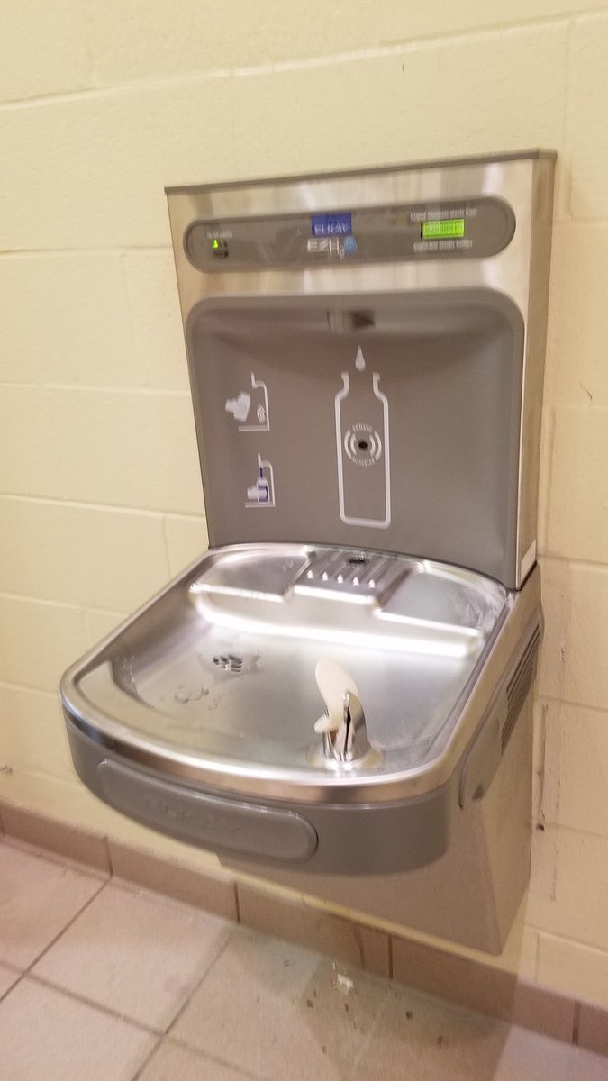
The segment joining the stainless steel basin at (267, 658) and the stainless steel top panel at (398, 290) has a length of 1.5 ft.
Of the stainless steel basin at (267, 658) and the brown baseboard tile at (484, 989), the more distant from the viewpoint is the brown baseboard tile.
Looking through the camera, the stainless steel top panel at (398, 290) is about 4.5 ft away.
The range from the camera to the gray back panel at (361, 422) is 4.9 ft.
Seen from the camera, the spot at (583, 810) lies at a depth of 5.3 ft.
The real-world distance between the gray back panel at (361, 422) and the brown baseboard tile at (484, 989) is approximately 3.0 ft.
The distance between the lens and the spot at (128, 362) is 5.6 ft.
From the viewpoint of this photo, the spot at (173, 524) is 5.8 ft away.
